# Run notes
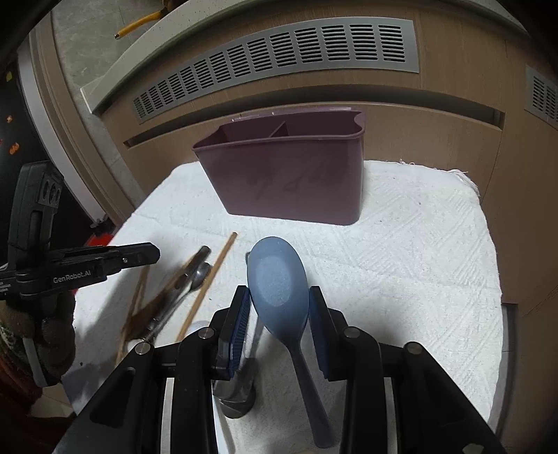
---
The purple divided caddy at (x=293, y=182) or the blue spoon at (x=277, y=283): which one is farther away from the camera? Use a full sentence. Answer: Comparing how far the purple divided caddy at (x=293, y=182) and the blue spoon at (x=277, y=283) are from the camera, the farther is the purple divided caddy.
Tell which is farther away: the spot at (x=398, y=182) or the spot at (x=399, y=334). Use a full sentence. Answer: Of the spot at (x=398, y=182) and the spot at (x=399, y=334), the one with the larger depth is the spot at (x=398, y=182).
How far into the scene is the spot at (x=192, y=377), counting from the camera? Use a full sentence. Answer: In camera coordinates, the spot at (x=192, y=377) has a depth of 0.052 metres.
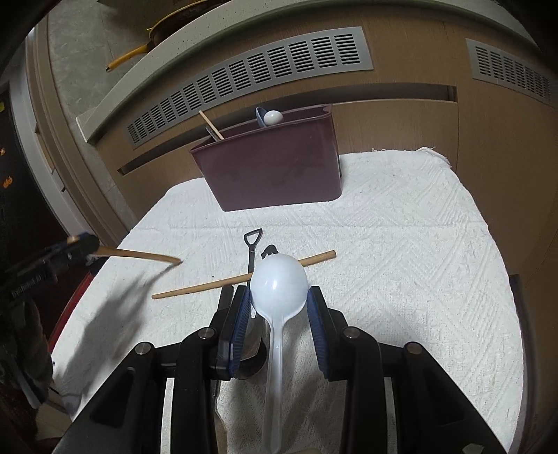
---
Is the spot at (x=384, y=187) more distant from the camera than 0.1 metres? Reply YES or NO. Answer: YES
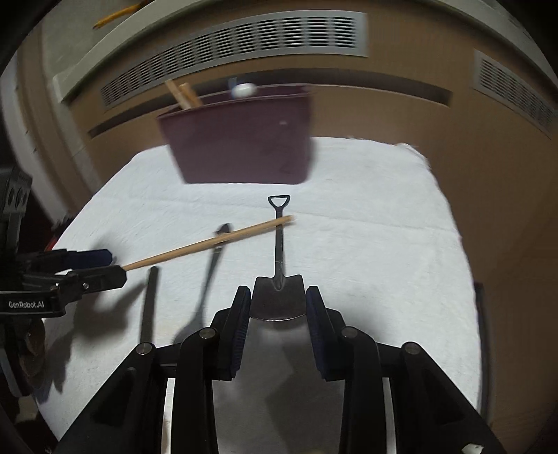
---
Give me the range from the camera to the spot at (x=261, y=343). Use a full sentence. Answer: The spot at (x=261, y=343) sits 0.131 metres from the camera.
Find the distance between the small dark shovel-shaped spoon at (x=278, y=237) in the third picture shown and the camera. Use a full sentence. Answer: The scene depth at the small dark shovel-shaped spoon at (x=278, y=237) in the third picture shown is 0.192 metres.
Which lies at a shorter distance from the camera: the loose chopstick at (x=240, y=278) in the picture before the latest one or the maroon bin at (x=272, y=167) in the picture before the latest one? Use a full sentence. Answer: The nearer to the camera, of the loose chopstick at (x=240, y=278) in the picture before the latest one and the maroon bin at (x=272, y=167) in the picture before the latest one, is the loose chopstick.
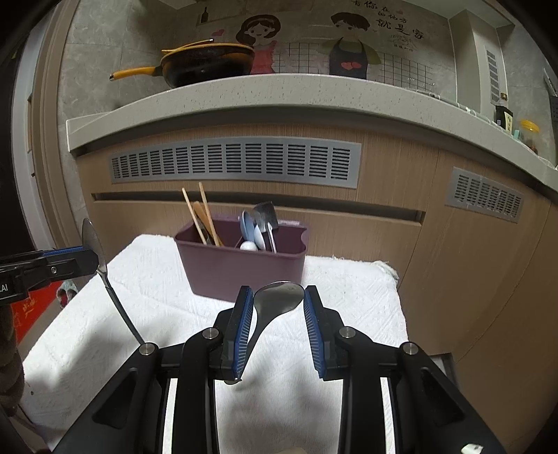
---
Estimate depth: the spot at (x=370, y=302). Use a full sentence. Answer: As far as I can tell, the spot at (x=370, y=302) is 0.315 metres from the camera.
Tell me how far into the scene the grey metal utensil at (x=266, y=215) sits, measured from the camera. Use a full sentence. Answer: The grey metal utensil at (x=266, y=215) appears at a camera distance of 0.318 metres.
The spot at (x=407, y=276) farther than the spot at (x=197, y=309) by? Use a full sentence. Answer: The difference in camera distance, the spot at (x=407, y=276) minus the spot at (x=197, y=309), is 0.116 metres.
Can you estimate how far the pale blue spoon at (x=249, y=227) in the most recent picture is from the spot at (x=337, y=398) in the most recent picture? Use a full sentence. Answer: From the spot at (x=337, y=398) in the most recent picture to the pale blue spoon at (x=249, y=227) in the most recent picture it is 0.254 metres.
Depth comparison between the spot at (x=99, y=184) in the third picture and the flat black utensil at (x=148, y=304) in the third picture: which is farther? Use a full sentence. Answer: Of the spot at (x=99, y=184) in the third picture and the flat black utensil at (x=148, y=304) in the third picture, the one with the larger depth is the spot at (x=99, y=184) in the third picture.
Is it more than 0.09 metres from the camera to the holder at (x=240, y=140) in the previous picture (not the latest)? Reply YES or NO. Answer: YES
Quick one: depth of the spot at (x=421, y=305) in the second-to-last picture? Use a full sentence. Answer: The camera is separated from the spot at (x=421, y=305) in the second-to-last picture by 0.129 metres.
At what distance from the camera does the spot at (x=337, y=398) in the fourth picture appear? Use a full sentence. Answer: The spot at (x=337, y=398) in the fourth picture has a depth from the camera of 0.187 metres.
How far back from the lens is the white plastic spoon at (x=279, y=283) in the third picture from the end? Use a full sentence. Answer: The distance from the camera to the white plastic spoon at (x=279, y=283) in the third picture from the end is 0.117 metres.
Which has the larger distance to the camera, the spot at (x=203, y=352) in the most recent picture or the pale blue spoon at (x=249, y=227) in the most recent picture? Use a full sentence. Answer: Depth comparison of the spot at (x=203, y=352) in the most recent picture and the pale blue spoon at (x=249, y=227) in the most recent picture: the farther is the pale blue spoon at (x=249, y=227) in the most recent picture.
